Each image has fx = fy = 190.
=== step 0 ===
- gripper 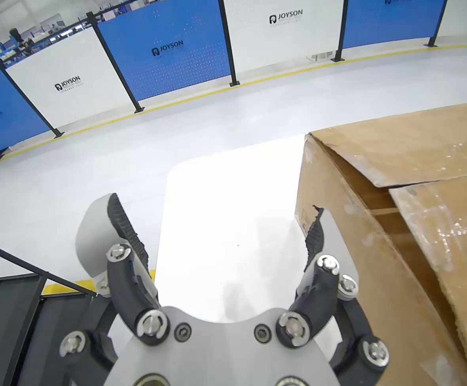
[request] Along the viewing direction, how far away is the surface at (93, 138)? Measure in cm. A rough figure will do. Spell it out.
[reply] two hundred thirty-eight centimetres
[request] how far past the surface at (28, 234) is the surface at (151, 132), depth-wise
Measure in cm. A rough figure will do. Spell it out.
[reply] seventy-five centimetres
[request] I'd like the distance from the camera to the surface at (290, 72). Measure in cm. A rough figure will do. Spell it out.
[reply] two hundred fifty-six centimetres
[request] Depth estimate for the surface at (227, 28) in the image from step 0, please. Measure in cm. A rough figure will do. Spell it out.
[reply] two hundred twenty-four centimetres
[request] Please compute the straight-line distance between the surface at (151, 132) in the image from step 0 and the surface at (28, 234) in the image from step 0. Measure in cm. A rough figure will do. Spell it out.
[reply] one hundred fifty-two centimetres
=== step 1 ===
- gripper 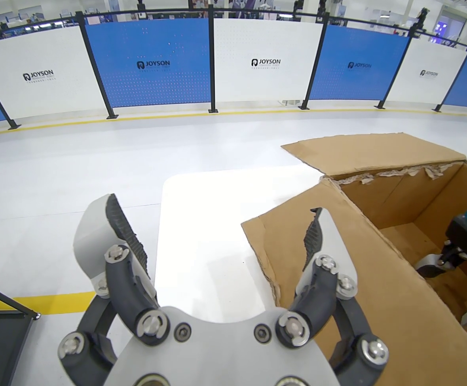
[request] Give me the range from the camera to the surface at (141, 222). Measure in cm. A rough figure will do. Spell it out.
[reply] one hundred twenty-four centimetres
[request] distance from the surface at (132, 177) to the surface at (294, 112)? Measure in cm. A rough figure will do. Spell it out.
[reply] two hundred forty-six centimetres
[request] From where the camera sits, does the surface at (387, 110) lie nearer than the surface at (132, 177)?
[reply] no
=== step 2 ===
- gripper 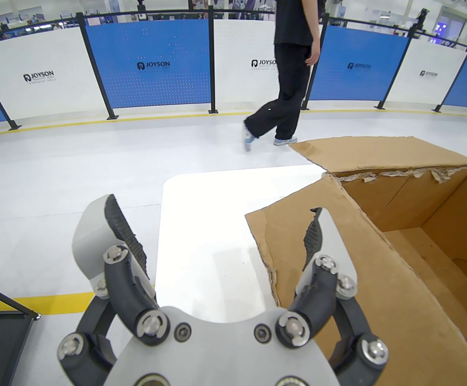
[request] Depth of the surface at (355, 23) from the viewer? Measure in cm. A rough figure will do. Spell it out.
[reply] two hundred sixty centimetres
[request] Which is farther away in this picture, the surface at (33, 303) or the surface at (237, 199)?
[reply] the surface at (33, 303)
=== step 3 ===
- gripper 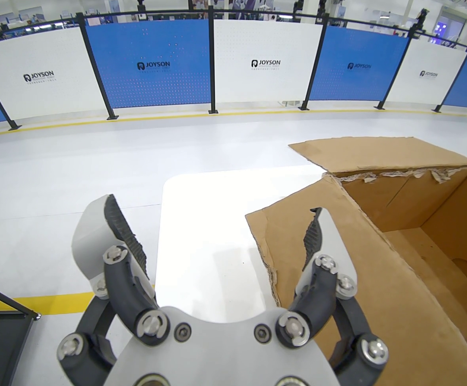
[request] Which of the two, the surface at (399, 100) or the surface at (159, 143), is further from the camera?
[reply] the surface at (399, 100)
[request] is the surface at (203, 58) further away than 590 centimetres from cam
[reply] no
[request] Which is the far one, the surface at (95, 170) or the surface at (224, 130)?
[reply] the surface at (224, 130)
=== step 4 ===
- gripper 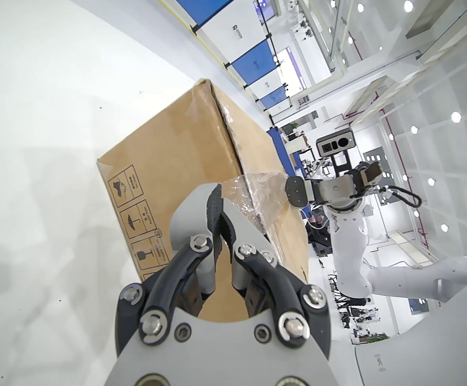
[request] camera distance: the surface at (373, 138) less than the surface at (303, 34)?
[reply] no
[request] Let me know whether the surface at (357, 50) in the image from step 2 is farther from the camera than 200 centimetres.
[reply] yes
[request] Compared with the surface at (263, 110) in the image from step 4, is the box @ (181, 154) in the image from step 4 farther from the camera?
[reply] no
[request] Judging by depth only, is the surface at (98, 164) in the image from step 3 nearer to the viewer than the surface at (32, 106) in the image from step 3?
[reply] yes
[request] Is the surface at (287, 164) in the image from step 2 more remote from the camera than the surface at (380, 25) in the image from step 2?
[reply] no
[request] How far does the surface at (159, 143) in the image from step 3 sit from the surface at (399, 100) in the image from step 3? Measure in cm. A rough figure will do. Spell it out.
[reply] four hundred nine centimetres
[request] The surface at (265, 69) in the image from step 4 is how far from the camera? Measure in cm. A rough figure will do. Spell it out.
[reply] five hundred eight centimetres
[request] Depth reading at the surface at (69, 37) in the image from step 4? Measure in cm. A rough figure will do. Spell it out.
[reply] twenty-three centimetres
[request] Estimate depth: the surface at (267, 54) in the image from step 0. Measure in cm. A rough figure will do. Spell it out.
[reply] two hundred forty-nine centimetres
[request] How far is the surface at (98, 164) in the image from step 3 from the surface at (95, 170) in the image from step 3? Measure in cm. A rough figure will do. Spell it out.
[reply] eleven centimetres
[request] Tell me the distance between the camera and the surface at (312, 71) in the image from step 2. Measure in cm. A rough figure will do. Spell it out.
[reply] two hundred seventy-nine centimetres
